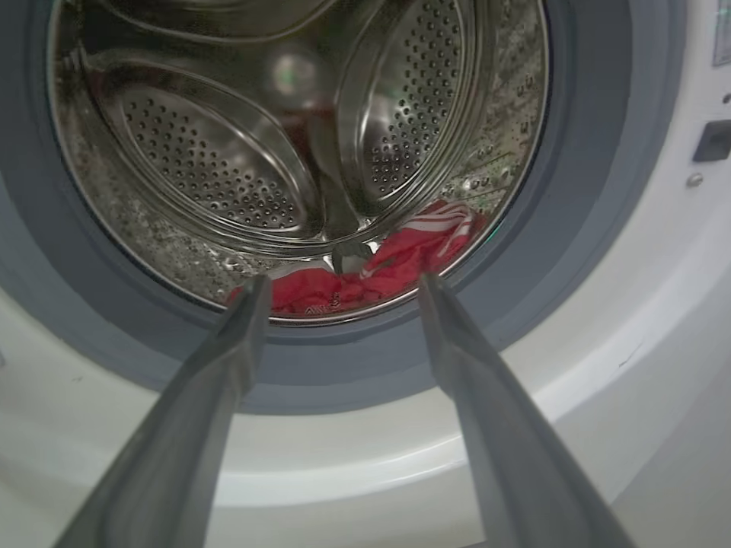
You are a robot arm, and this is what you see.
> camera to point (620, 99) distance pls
I'd estimate 186 mm.
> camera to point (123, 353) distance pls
I'd estimate 205 mm.
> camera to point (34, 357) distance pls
I'd estimate 196 mm.
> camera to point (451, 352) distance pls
I'd estimate 79 mm.
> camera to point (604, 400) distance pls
I'd estimate 300 mm.
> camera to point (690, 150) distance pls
I'd estimate 205 mm.
